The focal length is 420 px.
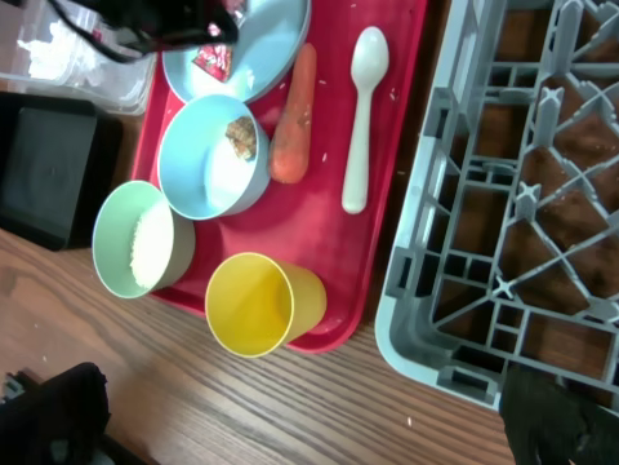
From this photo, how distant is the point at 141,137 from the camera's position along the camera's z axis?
472 mm

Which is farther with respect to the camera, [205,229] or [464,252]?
[205,229]

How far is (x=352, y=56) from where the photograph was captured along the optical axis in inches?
14.71

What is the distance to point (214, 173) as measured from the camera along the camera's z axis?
43.4 cm

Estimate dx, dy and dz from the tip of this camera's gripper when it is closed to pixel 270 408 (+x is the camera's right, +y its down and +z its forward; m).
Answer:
(-0.035, 0.128, 0.290)

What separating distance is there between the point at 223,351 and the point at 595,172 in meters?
0.343

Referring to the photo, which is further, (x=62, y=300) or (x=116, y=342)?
(x=62, y=300)

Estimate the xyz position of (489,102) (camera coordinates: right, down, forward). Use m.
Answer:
(0.134, -0.097, 0.312)

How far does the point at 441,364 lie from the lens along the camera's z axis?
0.807ft

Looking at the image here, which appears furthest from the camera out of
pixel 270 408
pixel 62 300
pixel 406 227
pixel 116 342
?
pixel 62 300

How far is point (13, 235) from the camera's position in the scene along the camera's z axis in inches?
23.74

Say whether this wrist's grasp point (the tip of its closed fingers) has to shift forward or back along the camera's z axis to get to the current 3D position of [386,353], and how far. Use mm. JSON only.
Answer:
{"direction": "forward", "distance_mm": 145}

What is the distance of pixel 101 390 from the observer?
0.094m

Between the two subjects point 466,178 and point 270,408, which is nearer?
point 466,178

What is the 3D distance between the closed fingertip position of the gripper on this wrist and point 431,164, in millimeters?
180

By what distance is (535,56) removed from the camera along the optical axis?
306 mm

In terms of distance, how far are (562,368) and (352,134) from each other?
0.231 m

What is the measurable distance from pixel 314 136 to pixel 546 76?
187 mm

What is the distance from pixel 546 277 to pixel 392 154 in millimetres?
142

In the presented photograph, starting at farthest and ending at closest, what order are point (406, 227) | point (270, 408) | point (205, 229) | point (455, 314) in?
point (205, 229) > point (270, 408) > point (455, 314) > point (406, 227)

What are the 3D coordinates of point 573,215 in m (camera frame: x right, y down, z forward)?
(0.181, -0.012, 0.288)

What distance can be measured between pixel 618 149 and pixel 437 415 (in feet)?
0.742

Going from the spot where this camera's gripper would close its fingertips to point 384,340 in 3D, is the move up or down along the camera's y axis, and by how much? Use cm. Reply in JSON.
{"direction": "down", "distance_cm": 2.7}

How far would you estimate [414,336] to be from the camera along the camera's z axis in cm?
27.5

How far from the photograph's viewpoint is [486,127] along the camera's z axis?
12.47 inches

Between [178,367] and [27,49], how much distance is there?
1.659 ft

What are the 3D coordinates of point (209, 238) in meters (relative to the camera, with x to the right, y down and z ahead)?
(-0.103, 0.006, 0.432)
